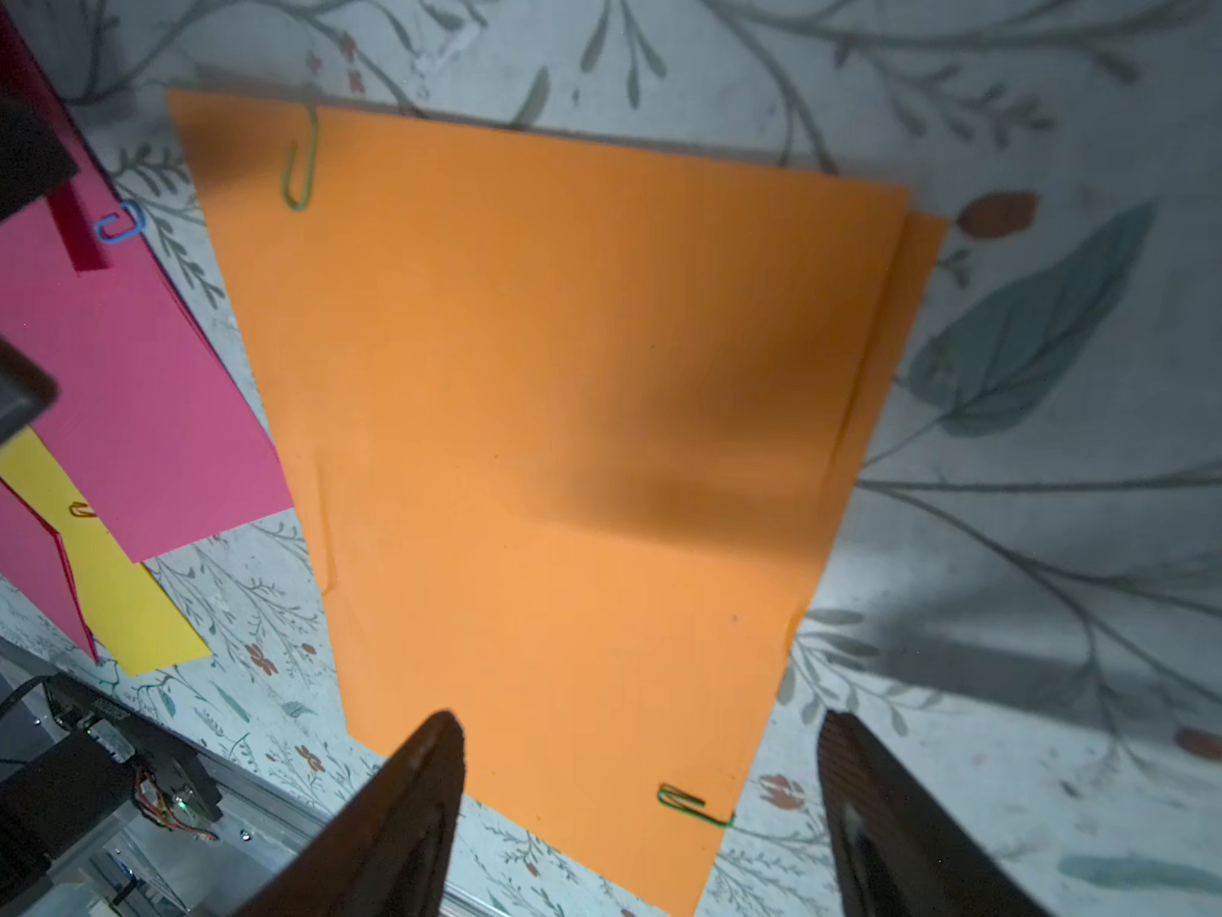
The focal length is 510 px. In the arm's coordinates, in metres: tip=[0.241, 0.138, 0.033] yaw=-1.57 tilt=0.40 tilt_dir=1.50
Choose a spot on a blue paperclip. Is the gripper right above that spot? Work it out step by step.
Blue paperclip: at (128, 205)
Going straight down, the gripper lands at: (698, 636)
Gap right in the image ≈ -0.163 m
Gap up in the image ≈ 0.082 m
Image right, in the arm's axes = (cos(yaw), sin(yaw)) = (cos(-1.57), sin(-1.57)) = (0.001, -1.000)
Image up, in the arm's axes = (-sin(yaw), cos(yaw)) = (1.000, 0.001)
Move = gap right · image right + gap up · image up = -0.163 · (0.001, -1.000) + 0.082 · (1.000, 0.001) = (0.082, 0.163) m
Goal = tip + move = (0.241, 0.138) + (0.082, 0.163) = (0.323, 0.301) m
Length of the move = √(0.082² + 0.163²) = 0.182 m
Lined up (within 0.02 m)? 0.182 ≥ 0.02, so no
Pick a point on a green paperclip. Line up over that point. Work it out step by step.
Green paperclip: at (678, 800)
Going straight down, the gripper lands at: (698, 636)
Gap right in the image ≈ -0.003 m
Gap up in the image ≈ -0.061 m
Image right, in the arm's axes = (cos(yaw), sin(yaw)) = (cos(-1.57), sin(-1.57)) = (0.001, -1.000)
Image up, in the arm's axes = (-sin(yaw), cos(yaw)) = (1.000, 0.001)
Move = gap right · image right + gap up · image up = -0.003 · (0.001, -1.000) + (-0.061) · (1.000, 0.001) = (-0.061, 0.003) m
Goal = tip + move = (0.241, 0.138) + (-0.061, 0.003) = (0.180, 0.141) m
Length of the move = √((-0.061)² + 0.003²) = 0.061 m
Lined up before moving (within 0.02 m)? 0.061 ≥ 0.02, so no
